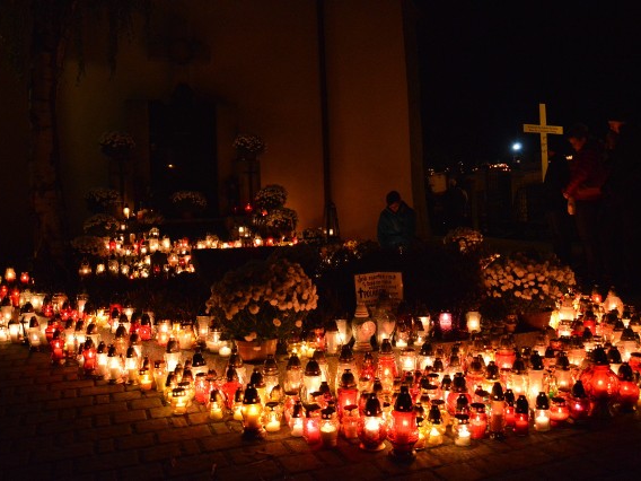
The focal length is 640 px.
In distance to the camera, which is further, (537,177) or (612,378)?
(537,177)

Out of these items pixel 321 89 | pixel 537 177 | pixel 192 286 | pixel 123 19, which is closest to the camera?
pixel 192 286

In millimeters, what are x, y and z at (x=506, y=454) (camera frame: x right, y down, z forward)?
(1036, 1193, 3552)

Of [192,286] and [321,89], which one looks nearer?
[192,286]

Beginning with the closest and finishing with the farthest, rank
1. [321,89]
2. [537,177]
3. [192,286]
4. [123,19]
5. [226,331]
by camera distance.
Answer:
[226,331] < [192,286] < [123,19] < [321,89] < [537,177]

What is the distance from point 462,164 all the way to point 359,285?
28.3m

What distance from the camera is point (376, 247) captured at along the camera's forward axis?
6343 mm

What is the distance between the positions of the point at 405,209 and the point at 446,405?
14.5ft

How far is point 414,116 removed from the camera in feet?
45.3

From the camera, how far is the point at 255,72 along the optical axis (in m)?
13.6

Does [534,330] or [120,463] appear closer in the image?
[120,463]

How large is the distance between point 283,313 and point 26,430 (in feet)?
6.05

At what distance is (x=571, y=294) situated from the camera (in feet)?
19.6

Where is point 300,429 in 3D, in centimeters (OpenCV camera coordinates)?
(-12, 115, 390)

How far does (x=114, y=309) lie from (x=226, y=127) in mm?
7720

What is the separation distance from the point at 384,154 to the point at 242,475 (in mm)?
10935

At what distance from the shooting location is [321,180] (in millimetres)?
13961

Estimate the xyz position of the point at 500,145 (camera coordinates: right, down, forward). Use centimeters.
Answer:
(771, -408, 2726)

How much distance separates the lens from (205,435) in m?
3.98

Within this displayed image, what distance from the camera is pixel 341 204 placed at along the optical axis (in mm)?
13911

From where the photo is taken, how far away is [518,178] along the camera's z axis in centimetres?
2125

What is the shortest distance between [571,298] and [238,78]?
31.1ft

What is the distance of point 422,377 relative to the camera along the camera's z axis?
4.05 metres
